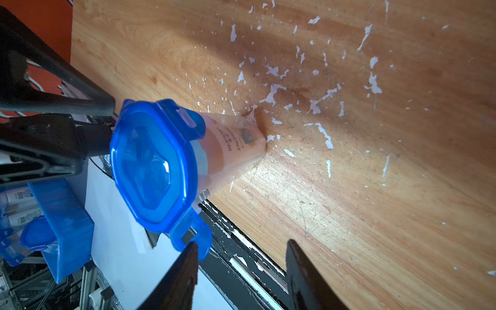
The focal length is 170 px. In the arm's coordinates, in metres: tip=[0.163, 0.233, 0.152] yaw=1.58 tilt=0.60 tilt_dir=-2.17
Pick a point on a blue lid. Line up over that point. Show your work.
Blue lid: pixel (152, 154)
Spot straight below the gripper: (298, 181)
Gap right in the image ≈ -0.064 m
Gap up in the image ≈ 0.046 m
Image right, in the arm's axes = (cos(yaw), sin(yaw)) = (cos(1.58), sin(1.58)) = (-0.009, 1.000)
Image up, in the arm's axes = (-sin(yaw), cos(yaw)) = (-1.000, -0.009)
Move = gap right * image right + gap up * image up = -0.064 * (-0.009, 1.000) + 0.046 * (-1.000, -0.009) = (-0.045, -0.064) m
Target = tip + move = (0.163, 0.233) + (-0.045, -0.064) = (0.118, 0.169) m
Length of the move = sqrt((-0.045)^2 + (-0.064)^2) = 0.078 m
Already lined up (within 0.02 m)? 0.078 >= 0.02, so no
